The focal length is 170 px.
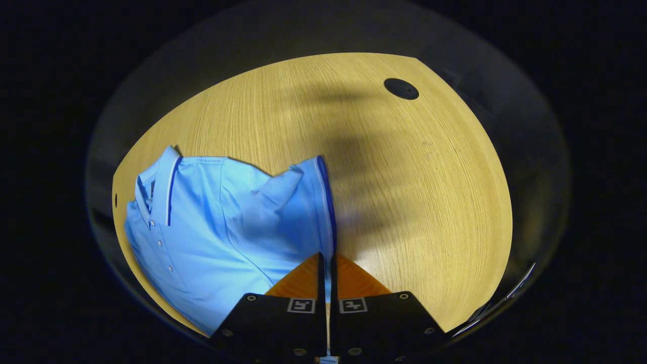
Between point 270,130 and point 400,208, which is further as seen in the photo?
point 270,130

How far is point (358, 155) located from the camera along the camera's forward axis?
15.3 centimetres

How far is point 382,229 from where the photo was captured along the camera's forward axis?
137mm

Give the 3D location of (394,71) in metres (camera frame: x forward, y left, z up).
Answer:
(0.186, -0.117, 0.219)

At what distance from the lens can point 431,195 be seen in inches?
5.59

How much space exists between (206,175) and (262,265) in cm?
13.0

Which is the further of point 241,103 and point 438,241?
point 241,103

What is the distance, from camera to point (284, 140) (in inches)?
6.25

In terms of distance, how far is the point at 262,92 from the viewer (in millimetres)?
178

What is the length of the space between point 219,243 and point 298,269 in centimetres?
9.7

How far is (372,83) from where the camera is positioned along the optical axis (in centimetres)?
17.7

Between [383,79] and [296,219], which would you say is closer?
[296,219]

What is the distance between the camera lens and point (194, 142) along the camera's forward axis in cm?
16.5

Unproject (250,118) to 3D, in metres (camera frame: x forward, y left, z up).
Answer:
(0.168, 0.092, 0.095)

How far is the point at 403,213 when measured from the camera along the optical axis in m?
0.14

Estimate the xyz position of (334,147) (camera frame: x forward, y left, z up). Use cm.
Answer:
(15.5, -1.0, 4.3)

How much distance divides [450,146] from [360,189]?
0.467ft

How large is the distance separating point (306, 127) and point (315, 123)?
0.01 m

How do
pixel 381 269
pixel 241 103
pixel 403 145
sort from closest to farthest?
pixel 381 269 < pixel 403 145 < pixel 241 103

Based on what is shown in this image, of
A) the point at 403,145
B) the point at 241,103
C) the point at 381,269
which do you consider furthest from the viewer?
the point at 241,103

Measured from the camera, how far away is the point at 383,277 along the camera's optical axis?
0.13m

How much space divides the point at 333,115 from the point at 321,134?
3.3 centimetres

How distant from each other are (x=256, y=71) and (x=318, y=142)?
213mm
